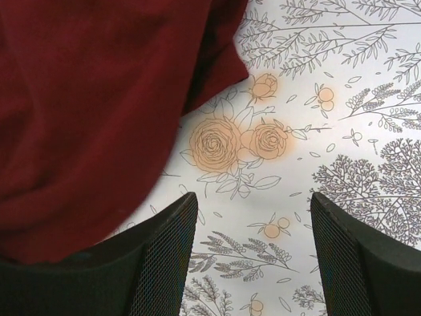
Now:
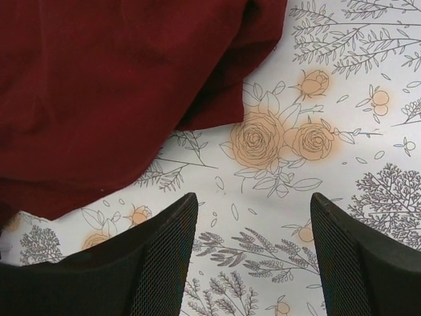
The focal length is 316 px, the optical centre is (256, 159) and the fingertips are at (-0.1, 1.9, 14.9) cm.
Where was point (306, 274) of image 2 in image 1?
[275, 269]
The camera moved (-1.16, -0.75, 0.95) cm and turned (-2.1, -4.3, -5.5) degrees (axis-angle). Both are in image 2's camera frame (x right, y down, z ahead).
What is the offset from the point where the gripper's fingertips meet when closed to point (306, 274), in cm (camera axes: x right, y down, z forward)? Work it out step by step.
In image 1: (275, 269)
Lens distortion: small
Without the rotation = (275, 269) rotated by (2.1, 4.3, 5.5) degrees = (288, 259)
Shift in x = 288 - 306 = -18 px
Pixels from centre = 288 - 256 = 32 px
Depth = (focal length * move right - pixels from centre * move ahead) / shift = (316 * (-1.16) - 32 * 0.95) / (-18) = (-366.56 - 30.4) / (-18) = -396.96 / (-18) = 22.1 cm
Right of the camera = (x - centre x) * depth / focal length = (306 - 256) * 22.1 / 316 = 3.5 cm
Down from the camera = (y - centre y) * depth / focal length = (274 - 159) * 22.1 / 316 = 8.0 cm
From the fingertips = (right, down, depth) - fingertips = (3.5, 8.0, 22.1) - (-0.1, 1.9, 14.9) = (3.6, 6.1, 7.2) cm
If I closed now, would that point be between the fingertips? no
